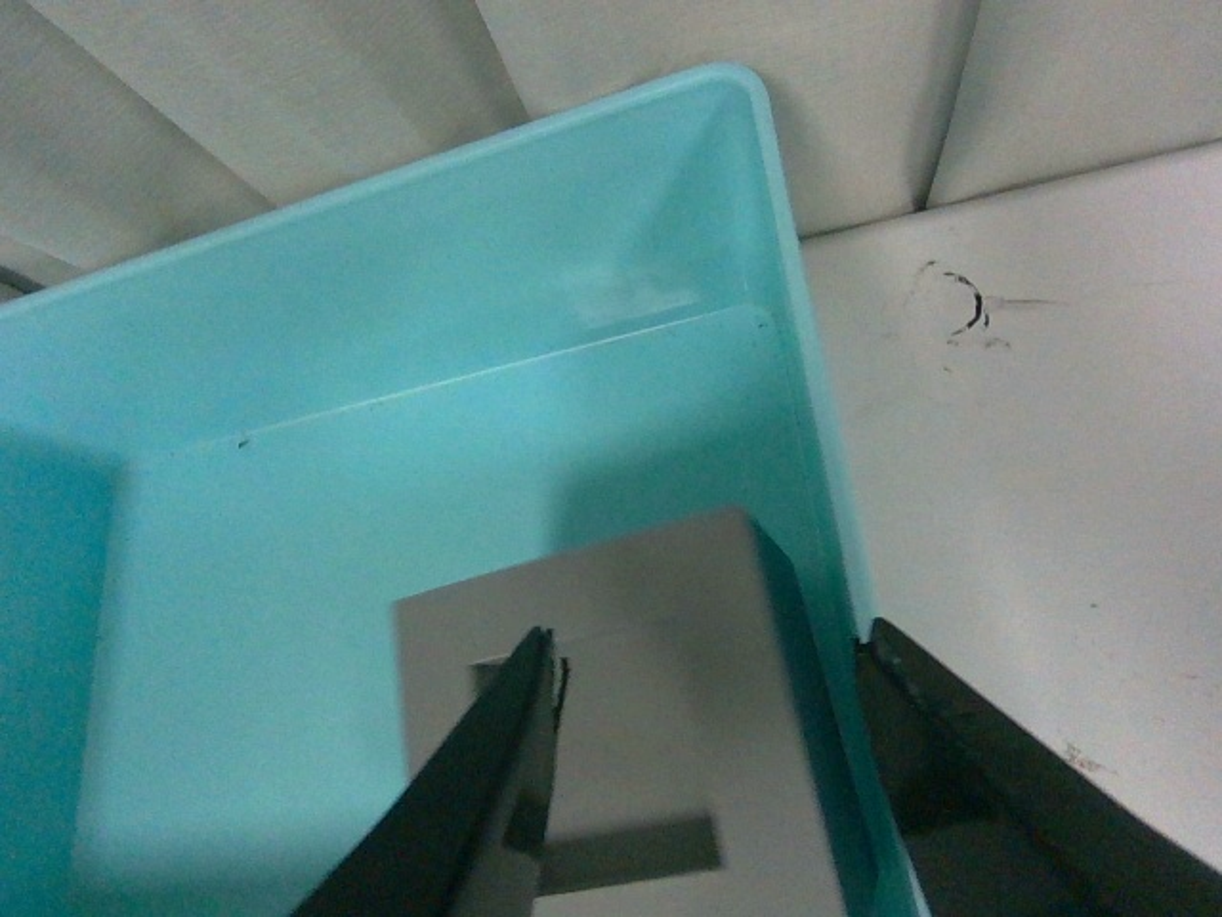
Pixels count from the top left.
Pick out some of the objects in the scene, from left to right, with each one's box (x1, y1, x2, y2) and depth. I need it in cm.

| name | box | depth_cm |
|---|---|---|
| turquoise plastic bin | [0, 65, 915, 915] | 32.6 |
| beige curtain | [0, 0, 1222, 283] | 19.9 |
| gray box | [395, 510, 846, 917] | 15.7 |

